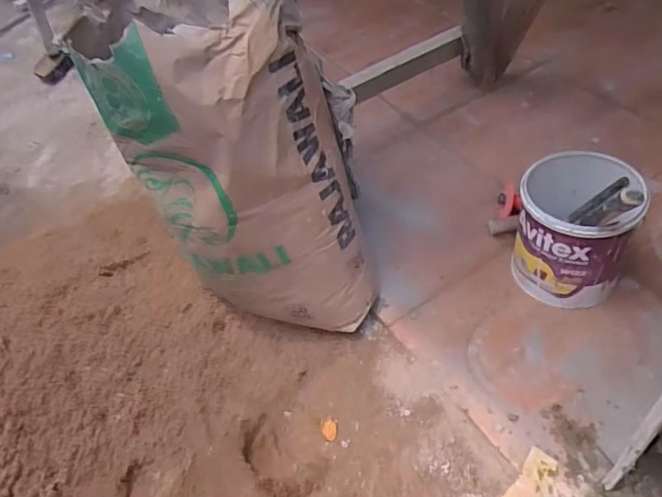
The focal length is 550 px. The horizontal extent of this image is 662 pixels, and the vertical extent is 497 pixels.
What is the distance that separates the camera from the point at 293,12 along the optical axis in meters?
0.718

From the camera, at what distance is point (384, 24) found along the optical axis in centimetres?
146.6

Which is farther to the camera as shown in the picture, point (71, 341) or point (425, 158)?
point (425, 158)

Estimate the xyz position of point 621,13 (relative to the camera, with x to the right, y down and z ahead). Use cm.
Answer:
(73.2, -59.2, 135.1)

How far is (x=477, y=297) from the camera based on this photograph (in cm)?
93.5

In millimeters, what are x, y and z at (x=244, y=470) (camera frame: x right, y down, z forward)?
(-122, 317, 778)

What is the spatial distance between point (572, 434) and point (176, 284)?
691mm

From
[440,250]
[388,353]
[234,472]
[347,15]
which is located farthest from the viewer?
[347,15]

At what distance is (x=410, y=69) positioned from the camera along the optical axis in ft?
3.868

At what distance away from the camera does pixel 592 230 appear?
751 mm

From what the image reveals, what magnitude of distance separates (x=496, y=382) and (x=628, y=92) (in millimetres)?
813

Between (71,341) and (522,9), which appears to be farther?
(522,9)

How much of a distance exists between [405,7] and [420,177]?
1.939ft

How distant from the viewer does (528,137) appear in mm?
1151

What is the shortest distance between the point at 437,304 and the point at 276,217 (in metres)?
0.346

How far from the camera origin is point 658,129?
1110 mm

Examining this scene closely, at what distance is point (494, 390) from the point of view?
81.1cm

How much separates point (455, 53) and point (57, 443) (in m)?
1.045

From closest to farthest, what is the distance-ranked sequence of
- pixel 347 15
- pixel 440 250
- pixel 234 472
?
pixel 234 472
pixel 440 250
pixel 347 15

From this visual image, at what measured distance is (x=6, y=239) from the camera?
4.103ft

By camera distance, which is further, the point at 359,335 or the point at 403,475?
the point at 359,335

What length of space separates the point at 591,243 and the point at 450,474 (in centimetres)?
39.4

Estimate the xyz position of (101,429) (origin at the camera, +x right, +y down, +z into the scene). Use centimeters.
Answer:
(-29.7, 23.4, 71.5)
